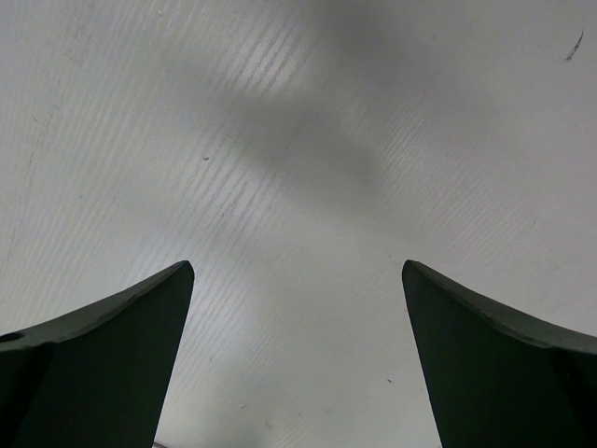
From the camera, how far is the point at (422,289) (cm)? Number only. 12.8
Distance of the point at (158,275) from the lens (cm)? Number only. 12.6
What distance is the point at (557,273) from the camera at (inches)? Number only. 9.2
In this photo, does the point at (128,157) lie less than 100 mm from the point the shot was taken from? no
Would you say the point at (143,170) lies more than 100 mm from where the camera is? yes
